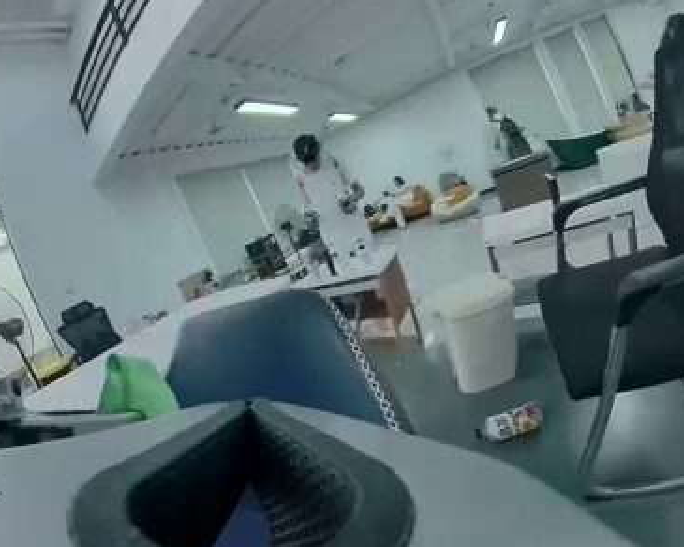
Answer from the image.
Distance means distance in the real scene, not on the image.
Going straight from pixel column 430, row 362 to pixel column 51, row 263 covers 3.70 metres.
Pixel column 51, row 263 lies at roughly 2.07 metres from the camera.
Between pixel column 403, row 340 and pixel column 428, row 321, the lens is nearest to pixel column 403, row 340.
The estimated depth of pixel column 150, row 126 from the camera is 2.60 metres.
Measured in 3D, the distance from pixel column 428, row 321 to pixel column 150, row 126 is 3.58 metres.
Between pixel column 188, row 340 and pixel column 430, row 362, the nearer to the camera turns out to be pixel column 188, row 340.
The estimated depth of pixel column 274, row 197 from the camera is 5.51 metres.
Straight-line distance, pixel column 403, row 340 to pixel column 274, row 197: 4.54 metres.
